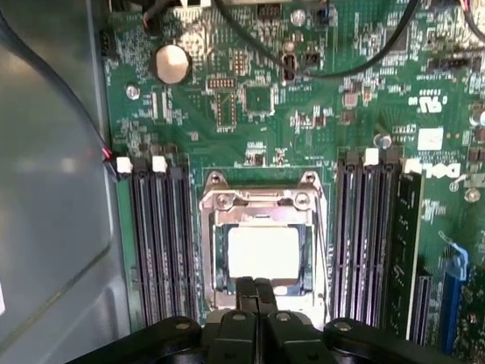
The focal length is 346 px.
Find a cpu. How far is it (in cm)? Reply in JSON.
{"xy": [264, 251], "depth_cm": 20.7}
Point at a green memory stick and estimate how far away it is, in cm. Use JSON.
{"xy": [405, 237], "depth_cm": 18.5}
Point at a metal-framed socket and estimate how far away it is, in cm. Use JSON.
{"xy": [216, 204], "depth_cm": 20.5}
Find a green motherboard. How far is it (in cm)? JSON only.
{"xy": [237, 108], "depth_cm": 19.8}
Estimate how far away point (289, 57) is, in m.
0.177
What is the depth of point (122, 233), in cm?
22.0
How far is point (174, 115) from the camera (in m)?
0.202
